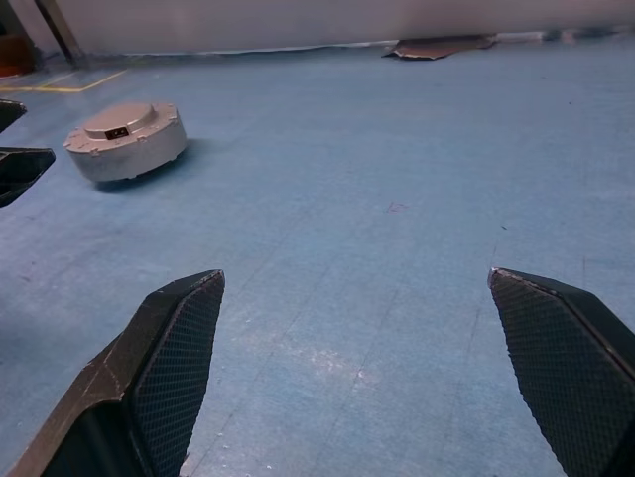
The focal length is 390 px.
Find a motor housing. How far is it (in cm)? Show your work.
Pixel: (130, 153)
Edge pixels: (74, 163), (179, 118)
Apparent span = sqrt((179 - 74)^2 + (163 - 118)^2) = 114 px
Actual span: about 9.7 cm
Distance from the camera = focal length * actual span / apparent span = 390 * 9.7 / 114 = 33.2 cm
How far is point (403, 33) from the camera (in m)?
0.527
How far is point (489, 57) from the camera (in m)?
0.443
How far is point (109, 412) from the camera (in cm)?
5.8
